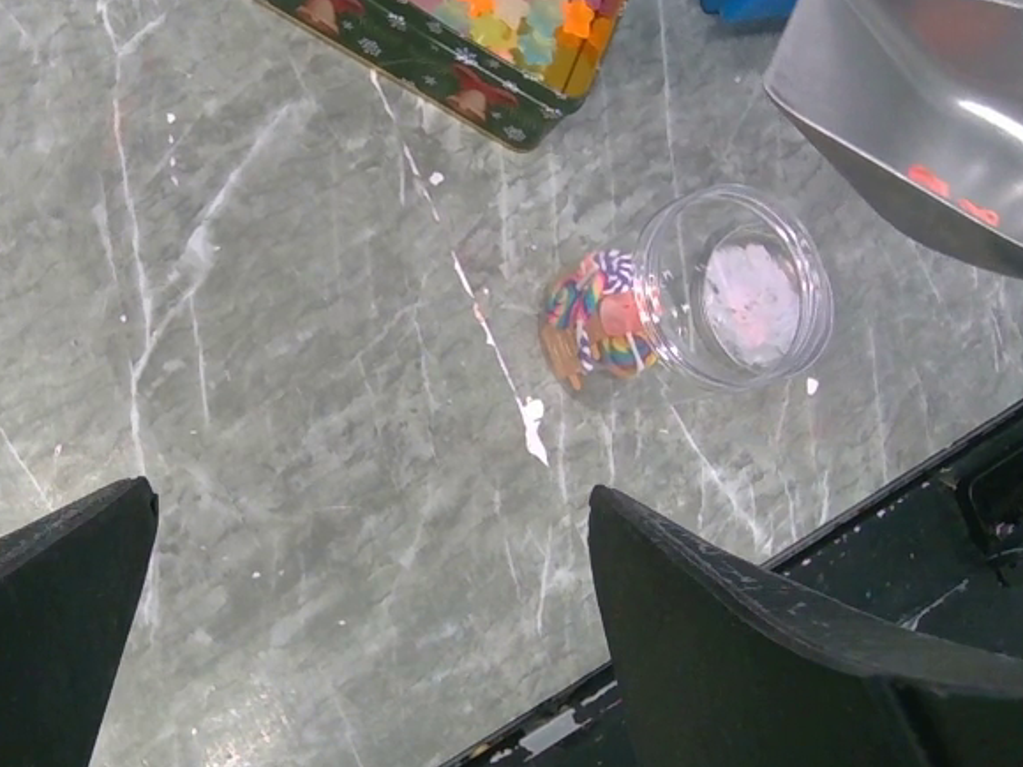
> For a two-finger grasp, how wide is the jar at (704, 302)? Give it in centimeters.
10.0
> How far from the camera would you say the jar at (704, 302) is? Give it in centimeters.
41.3
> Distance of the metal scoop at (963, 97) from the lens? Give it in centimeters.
25.9
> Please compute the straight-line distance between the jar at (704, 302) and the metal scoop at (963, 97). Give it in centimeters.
16.5
